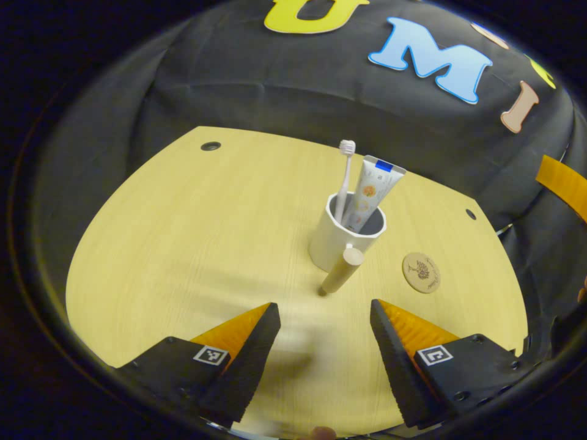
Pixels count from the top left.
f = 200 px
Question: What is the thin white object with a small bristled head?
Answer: A toothbrush

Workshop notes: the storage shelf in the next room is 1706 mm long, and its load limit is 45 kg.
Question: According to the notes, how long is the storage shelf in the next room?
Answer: 1706 mm

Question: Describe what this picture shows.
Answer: A gripper reaches over a pale wooden table holding a white cup with a toothbrush and a tube in it, with a flat wooden disc nearby and colourful letters on a dark backdrop.

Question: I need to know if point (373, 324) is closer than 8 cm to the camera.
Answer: Nope.

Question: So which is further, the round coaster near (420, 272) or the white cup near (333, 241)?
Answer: The round coaster.

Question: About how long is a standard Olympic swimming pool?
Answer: An Olympic swimming pool is 50 metres long.

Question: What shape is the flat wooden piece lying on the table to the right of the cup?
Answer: It is round, like a disc.

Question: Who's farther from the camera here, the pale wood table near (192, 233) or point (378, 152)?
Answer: Point (378, 152).

